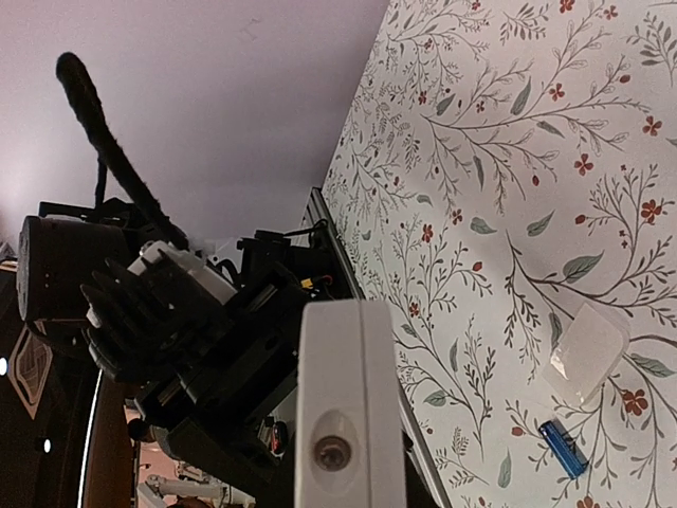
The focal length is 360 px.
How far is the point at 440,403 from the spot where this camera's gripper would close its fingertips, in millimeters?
233

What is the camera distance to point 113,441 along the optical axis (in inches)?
140.18

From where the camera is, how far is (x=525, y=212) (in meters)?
0.237

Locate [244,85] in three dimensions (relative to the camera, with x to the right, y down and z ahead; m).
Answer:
(-0.171, -0.300, 0.585)

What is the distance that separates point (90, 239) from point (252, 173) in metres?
0.551

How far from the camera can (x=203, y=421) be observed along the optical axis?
0.141 m

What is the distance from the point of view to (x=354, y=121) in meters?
0.577

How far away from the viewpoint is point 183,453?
0.132 meters

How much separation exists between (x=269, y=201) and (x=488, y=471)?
2.090 feet

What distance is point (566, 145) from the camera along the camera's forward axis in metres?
0.205

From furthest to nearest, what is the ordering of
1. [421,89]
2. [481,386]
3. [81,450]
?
[81,450]
[421,89]
[481,386]

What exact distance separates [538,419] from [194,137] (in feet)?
2.203

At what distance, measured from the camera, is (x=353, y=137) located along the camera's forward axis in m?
0.573

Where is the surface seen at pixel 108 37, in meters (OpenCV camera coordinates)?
(-0.406, -0.377, 0.464)

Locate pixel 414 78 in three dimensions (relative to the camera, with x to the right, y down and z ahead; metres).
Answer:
(0.092, -0.216, 0.408)

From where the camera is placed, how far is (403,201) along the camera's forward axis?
0.402 metres

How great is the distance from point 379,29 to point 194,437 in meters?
0.617

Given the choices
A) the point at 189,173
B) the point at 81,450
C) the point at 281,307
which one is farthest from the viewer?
the point at 81,450

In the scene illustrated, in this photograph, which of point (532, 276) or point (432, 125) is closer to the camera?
point (532, 276)

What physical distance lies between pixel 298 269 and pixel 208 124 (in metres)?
0.326

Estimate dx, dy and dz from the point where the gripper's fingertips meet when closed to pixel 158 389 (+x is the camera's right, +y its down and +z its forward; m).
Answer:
(-0.088, 0.012, 0.055)

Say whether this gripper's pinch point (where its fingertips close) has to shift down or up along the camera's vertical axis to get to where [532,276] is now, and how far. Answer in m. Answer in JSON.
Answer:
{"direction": "up", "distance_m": 0.036}

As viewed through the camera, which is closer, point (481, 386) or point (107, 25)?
point (481, 386)

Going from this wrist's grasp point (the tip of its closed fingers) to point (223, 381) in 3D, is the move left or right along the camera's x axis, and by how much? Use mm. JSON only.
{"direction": "left", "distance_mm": 53}

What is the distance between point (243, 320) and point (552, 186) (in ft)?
0.691

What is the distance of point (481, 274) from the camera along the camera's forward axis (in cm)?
27.4

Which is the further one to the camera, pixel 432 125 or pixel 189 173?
pixel 189 173
